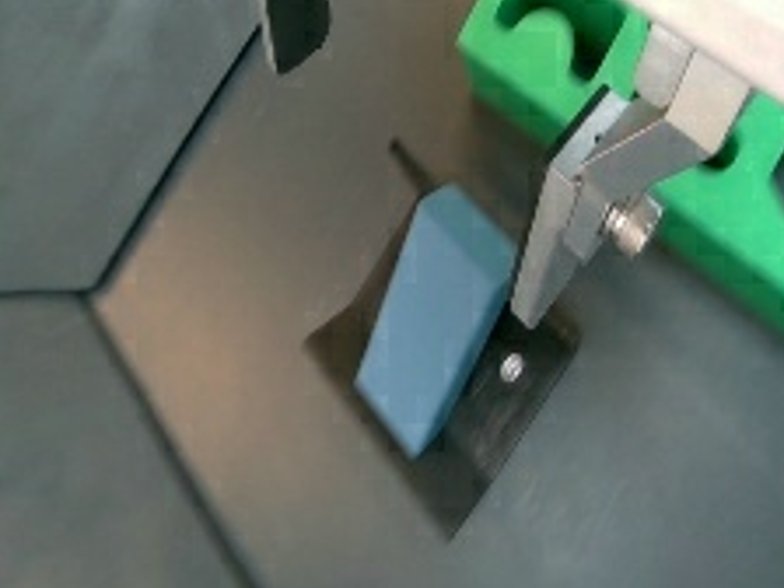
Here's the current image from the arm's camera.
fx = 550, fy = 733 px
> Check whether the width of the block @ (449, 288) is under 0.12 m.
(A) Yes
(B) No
A
